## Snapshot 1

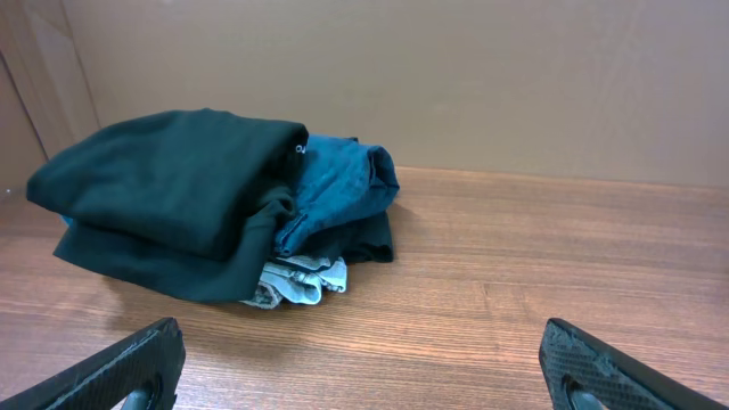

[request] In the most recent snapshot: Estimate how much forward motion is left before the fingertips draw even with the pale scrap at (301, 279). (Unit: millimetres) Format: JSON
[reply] {"value_mm": 195}
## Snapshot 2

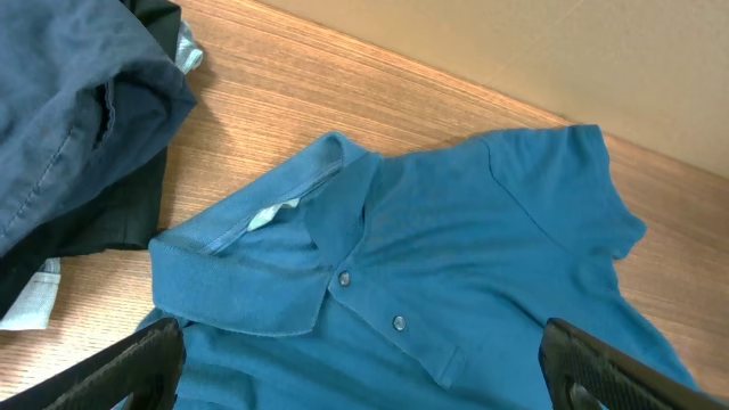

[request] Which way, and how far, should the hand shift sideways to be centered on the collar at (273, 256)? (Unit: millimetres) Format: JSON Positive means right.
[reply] {"right_mm": -71}
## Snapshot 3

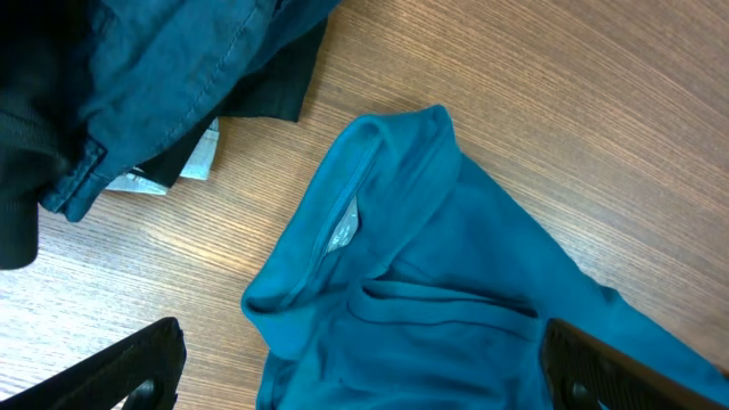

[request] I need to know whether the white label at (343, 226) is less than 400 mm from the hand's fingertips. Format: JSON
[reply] {"value": true}
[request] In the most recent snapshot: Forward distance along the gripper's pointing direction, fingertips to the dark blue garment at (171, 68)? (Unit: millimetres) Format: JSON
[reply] {"value_mm": 111}
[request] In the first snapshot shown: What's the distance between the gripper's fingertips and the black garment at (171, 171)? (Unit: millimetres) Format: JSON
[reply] {"value_mm": 285}
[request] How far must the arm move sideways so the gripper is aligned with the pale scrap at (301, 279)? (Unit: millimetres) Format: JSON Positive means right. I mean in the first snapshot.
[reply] {"right_mm": -56}
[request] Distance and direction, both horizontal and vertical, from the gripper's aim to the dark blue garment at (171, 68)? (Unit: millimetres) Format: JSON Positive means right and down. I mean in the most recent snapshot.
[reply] {"right_mm": -90, "down_mm": -54}
